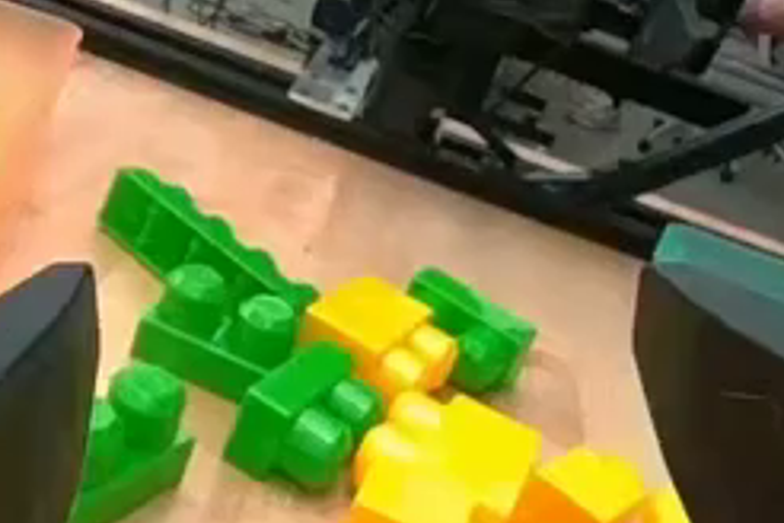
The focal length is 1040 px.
If the small green block at <138, 454> were nudged slightly to the right from the camera's view, would the small green block at <138, 454> and the yellow block at <584, 492> end up further apart or closer together?
Answer: closer together
After flipping this image so top swaps with bottom, is the small green block at <138, 454> on the right or left?
Answer: left
Compared with the yellow block at <584, 492>, which side edge of the frame is the green brick at <307, 419> farther from, right or left?
Answer: right
